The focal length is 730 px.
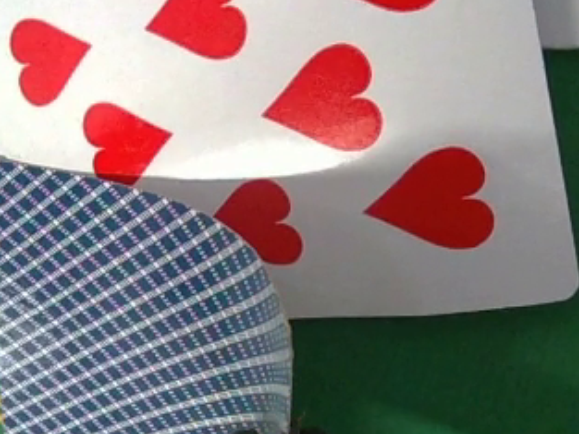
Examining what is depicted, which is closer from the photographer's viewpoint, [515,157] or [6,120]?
[515,157]

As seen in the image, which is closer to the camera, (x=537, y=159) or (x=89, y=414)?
(x=537, y=159)

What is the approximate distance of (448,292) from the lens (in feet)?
0.316

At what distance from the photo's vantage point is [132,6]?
0.101 metres

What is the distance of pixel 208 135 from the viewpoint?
0.333 feet

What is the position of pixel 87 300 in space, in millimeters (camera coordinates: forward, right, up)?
(114, -32, -13)

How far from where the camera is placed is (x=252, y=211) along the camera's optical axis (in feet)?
0.335

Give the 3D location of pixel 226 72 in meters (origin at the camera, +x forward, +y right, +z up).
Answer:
(0.098, -0.009, 0.019)

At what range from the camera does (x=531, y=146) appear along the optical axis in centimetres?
8.8

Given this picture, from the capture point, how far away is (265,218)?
0.102m

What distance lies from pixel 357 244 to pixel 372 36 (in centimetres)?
2.7

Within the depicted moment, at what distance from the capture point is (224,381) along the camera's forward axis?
0.352 ft

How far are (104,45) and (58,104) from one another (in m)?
0.013

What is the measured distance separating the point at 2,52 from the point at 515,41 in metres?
0.076

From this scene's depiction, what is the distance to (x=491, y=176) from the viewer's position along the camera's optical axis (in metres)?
0.090

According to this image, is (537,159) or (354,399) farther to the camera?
(354,399)

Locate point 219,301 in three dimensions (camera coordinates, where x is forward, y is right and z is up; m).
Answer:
(0.105, -0.010, -0.012)

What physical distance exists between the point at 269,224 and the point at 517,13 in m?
0.042

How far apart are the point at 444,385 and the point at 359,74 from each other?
45mm

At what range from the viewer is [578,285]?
92 mm
